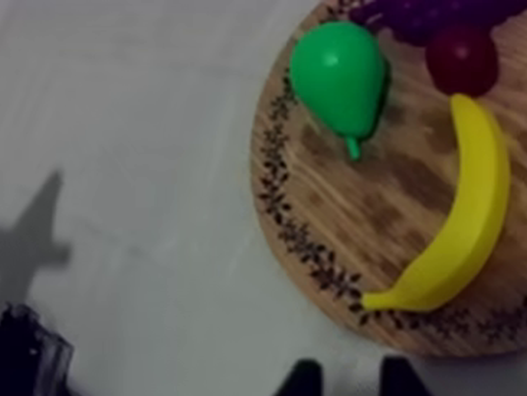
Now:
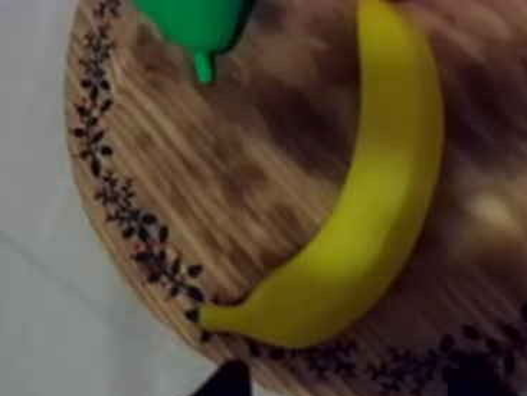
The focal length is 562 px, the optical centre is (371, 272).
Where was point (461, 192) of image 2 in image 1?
[525, 208]
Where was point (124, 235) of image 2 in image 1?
[302, 260]
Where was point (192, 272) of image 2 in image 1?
[353, 279]
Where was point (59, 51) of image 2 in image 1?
[242, 144]
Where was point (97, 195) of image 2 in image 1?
[279, 236]
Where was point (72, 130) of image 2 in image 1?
[258, 195]
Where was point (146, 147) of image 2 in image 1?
[316, 202]
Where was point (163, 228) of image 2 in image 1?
[331, 253]
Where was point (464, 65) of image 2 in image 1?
[518, 132]
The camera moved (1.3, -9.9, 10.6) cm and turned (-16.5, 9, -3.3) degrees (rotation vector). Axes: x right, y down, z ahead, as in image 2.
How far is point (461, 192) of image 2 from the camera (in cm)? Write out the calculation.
Same point in image 1: (525, 208)
Lens distortion: small
Corrected for the turn = (525, 208) rotated by (16.5, -9, 3.3) degrees = (449, 45)
Parallax in y = 45 − 192 = -147 px
Pixels from centre = 45 − 272 = -227 px
Depth = (focal length × move down − pixels from centre × move ahead) / parallax = (562 × (-9.9) − (-227) × 10.6) / (-147) = (-5563.8 − (-2406.2)) / (-147) = -3157.6 / (-147) = 21.5 cm
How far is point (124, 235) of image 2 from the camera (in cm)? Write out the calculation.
Same point in image 1: (302, 260)
Lens distortion: too large to triangulate
Estimated depth ≈ 23.5 cm
